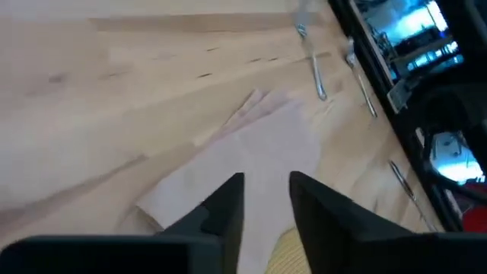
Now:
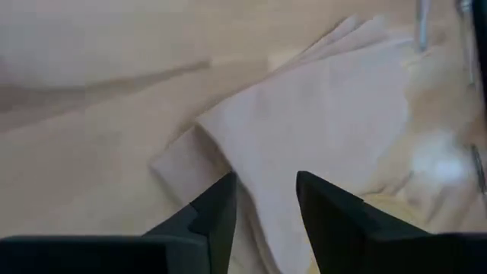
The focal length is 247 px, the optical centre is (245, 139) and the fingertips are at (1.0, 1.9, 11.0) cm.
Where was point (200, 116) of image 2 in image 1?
[140, 199]
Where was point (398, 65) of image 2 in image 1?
[302, 118]
